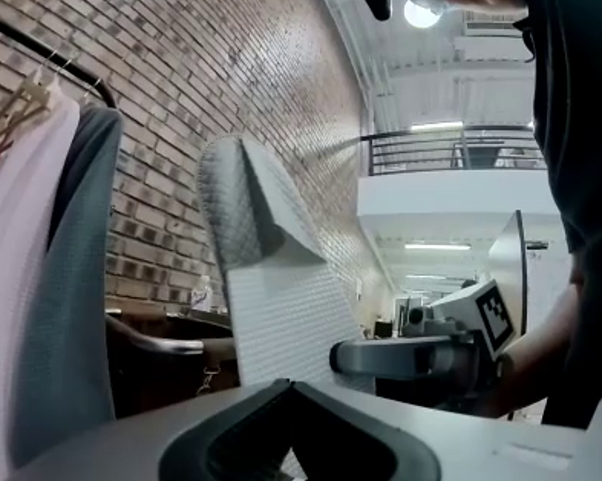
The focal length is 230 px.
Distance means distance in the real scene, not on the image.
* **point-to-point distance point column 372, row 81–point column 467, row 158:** 8.4 feet
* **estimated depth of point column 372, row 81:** 13.8 feet
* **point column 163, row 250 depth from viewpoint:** 2.3 feet
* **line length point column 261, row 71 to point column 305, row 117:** 2.0 feet
